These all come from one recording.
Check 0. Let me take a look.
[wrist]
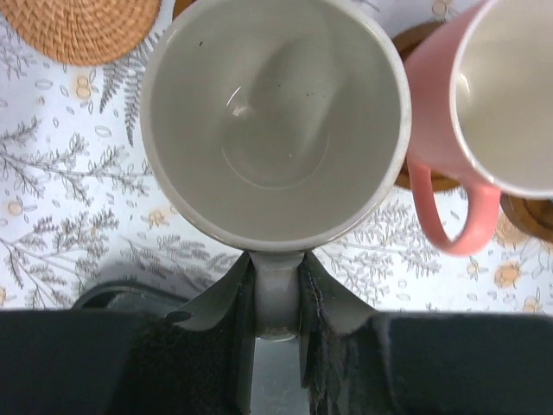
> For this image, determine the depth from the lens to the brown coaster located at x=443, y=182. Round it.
9 inches.
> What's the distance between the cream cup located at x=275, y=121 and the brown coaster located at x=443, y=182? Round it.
6 inches.
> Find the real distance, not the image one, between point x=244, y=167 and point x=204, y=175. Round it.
1 inch.
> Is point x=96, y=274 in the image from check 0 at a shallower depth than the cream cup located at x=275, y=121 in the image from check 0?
No.
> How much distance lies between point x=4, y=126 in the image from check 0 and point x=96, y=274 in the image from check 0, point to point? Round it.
4 inches.
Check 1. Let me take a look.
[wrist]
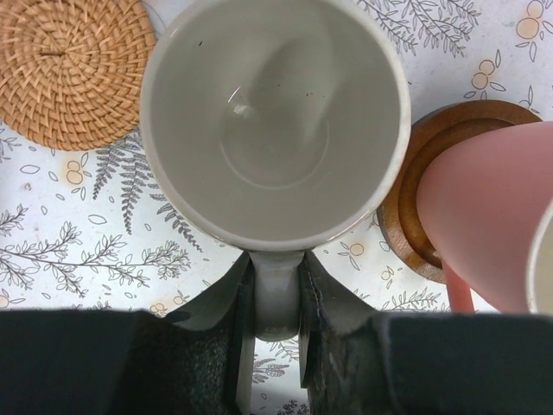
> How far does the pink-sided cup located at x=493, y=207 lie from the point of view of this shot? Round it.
4 inches.
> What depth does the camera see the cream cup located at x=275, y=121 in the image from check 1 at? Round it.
6 inches.
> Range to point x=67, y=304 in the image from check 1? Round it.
8 inches.
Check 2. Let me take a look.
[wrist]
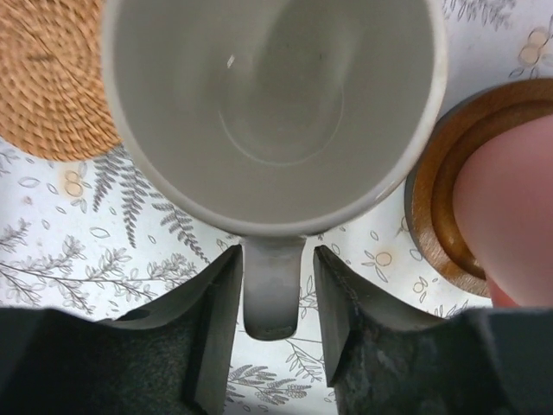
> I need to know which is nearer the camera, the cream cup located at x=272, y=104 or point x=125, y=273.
The cream cup located at x=272, y=104.
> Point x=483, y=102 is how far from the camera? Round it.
6 inches.
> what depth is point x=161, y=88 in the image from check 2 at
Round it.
4 inches.
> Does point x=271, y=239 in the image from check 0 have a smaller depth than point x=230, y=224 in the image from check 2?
No.
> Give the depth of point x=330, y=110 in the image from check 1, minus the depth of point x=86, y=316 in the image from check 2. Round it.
-2 inches.
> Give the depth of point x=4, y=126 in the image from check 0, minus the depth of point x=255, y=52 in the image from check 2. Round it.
3 inches.
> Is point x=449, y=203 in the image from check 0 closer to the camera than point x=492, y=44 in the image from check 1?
No.
